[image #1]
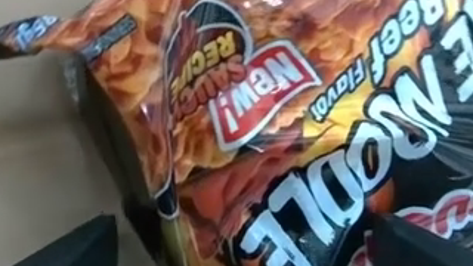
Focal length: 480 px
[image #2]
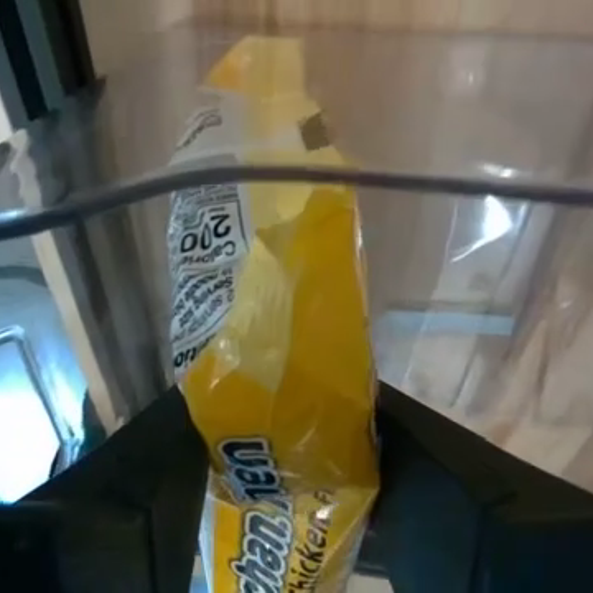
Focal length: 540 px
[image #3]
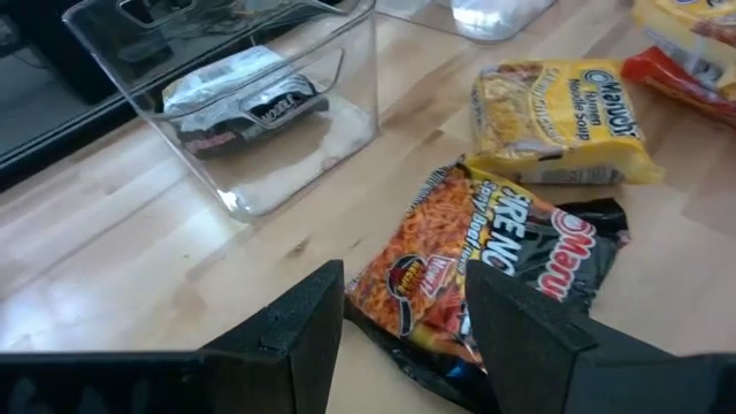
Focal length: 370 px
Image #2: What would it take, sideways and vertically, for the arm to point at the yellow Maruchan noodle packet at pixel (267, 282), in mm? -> left 5 mm, up 31 mm
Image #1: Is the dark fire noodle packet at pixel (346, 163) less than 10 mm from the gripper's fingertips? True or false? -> false
